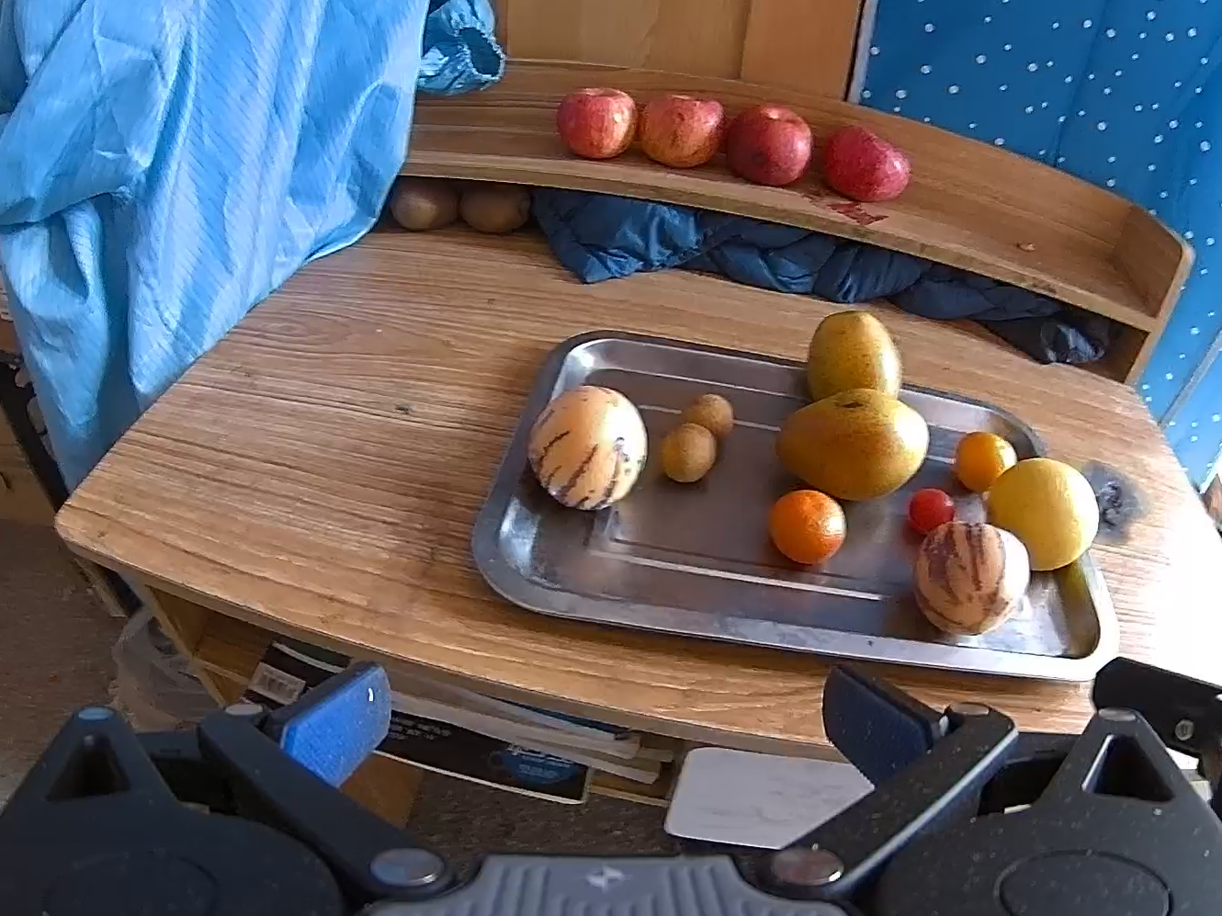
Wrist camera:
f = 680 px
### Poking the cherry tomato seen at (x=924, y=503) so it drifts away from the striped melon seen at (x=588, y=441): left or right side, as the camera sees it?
left

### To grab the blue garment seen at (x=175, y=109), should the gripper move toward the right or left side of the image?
left

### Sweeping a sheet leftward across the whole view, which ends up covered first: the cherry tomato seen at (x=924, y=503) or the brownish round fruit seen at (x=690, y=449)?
the cherry tomato

